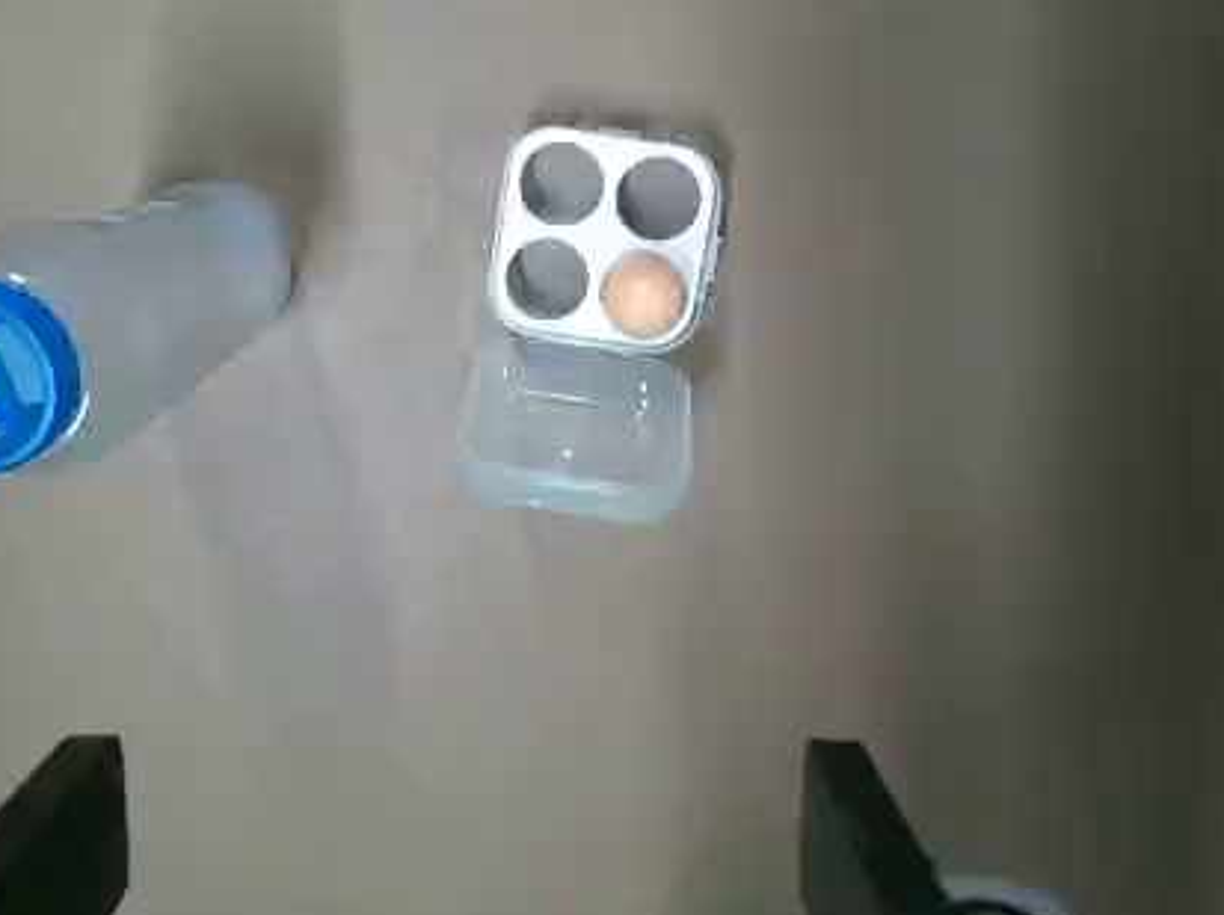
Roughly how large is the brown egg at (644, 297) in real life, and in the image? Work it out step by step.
True size ≈ 4.2 cm
Edges: (644, 253), (644, 339)
Apparent size = 339 − 253 = 86 px
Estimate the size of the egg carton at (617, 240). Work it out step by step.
True size ≈ 10.8 cm
Edges: (495, 224), (715, 253)
Apparent size = √((715 − 495)² + (253 − 224)²) = 222 px
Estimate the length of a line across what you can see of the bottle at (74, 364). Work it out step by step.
True size ≈ 8.7 cm
Edges: (39, 223), (97, 455)
Apparent size = √((97 − 39)² + (455 − 223)²) = 239 px
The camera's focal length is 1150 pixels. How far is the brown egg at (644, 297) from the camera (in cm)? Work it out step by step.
Distance = focal length × true size / apparent size = 1150 × 4.2 / 86 = 56.2 cm
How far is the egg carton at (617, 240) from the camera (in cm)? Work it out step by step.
Distance = focal length × true size / apparent size = 1150 × 10.8 / 222 = 55.9 cm
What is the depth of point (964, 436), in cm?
60.2
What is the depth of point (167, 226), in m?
0.48
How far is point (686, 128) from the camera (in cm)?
57.1
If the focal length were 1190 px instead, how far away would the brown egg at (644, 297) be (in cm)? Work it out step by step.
Distance = focal length × true size / apparent size = 1190 × 4.2 / 86 = 58.1 cm
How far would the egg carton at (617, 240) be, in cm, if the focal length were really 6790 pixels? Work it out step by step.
Distance = focal length × true size / apparent size = 6790 × 10.8 / 222 = 330.3 cm
